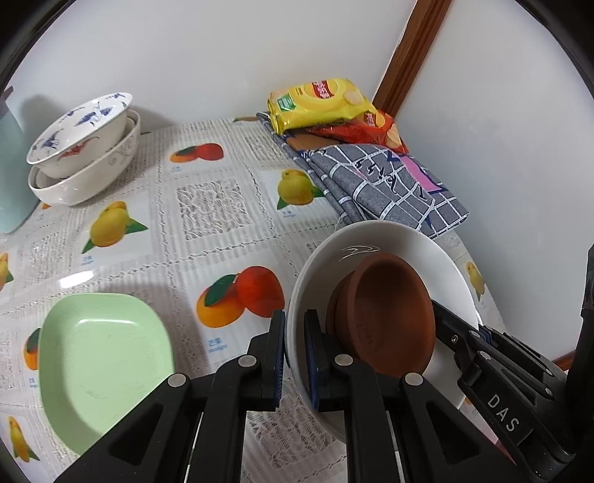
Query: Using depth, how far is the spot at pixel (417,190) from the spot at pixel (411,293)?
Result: 28.9 cm.
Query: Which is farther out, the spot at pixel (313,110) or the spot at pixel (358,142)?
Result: The spot at pixel (358,142).
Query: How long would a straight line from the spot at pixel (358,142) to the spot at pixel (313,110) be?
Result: 11.3 cm.
